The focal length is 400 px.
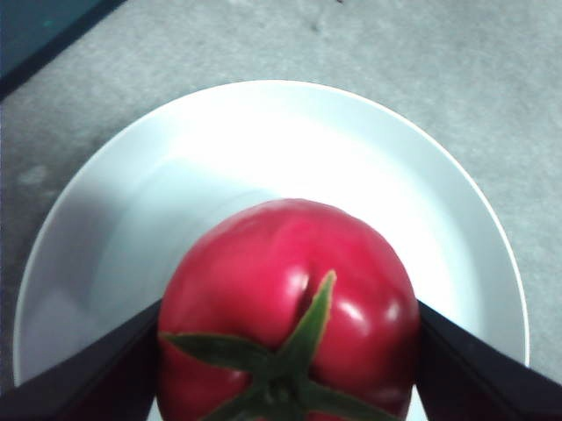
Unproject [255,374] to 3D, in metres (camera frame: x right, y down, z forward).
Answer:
(-0.007, 0.037, 0.091)

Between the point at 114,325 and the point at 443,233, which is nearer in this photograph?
the point at 114,325

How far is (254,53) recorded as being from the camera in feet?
0.65

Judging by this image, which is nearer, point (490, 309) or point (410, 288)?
point (410, 288)

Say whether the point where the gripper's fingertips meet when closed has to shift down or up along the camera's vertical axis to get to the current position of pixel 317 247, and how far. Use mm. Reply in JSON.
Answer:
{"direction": "up", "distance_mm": 20}

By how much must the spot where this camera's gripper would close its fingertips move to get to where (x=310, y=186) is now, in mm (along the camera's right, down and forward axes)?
(9, -41, 55)

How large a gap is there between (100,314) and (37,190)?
58mm

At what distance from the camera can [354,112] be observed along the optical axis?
180 mm

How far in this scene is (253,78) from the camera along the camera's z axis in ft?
0.63

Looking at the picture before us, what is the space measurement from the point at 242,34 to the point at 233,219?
119mm

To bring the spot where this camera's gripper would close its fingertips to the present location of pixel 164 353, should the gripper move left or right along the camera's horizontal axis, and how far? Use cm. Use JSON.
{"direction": "left", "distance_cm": 3.1}

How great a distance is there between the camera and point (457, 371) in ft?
0.28

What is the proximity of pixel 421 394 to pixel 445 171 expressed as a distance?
104 mm

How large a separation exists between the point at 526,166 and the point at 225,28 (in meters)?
0.17

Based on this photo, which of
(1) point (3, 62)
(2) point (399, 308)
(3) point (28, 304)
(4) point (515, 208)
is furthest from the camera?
(4) point (515, 208)

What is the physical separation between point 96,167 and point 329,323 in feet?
0.36

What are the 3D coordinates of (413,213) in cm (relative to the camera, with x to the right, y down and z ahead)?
(5.7, 0.1, 18.3)

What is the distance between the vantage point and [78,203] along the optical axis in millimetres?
150

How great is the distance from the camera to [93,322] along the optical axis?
147 mm

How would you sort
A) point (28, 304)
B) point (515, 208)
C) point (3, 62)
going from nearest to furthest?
point (28, 304), point (3, 62), point (515, 208)

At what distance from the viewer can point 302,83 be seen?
0.575 feet

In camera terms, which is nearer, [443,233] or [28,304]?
[28,304]

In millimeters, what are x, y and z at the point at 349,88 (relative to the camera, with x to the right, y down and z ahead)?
(31, -62, 201)

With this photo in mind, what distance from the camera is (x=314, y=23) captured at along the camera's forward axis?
0.686 ft

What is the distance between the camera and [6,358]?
0.474 ft

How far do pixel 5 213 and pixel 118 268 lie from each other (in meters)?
0.05

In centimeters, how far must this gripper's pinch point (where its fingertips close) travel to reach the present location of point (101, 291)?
7.6
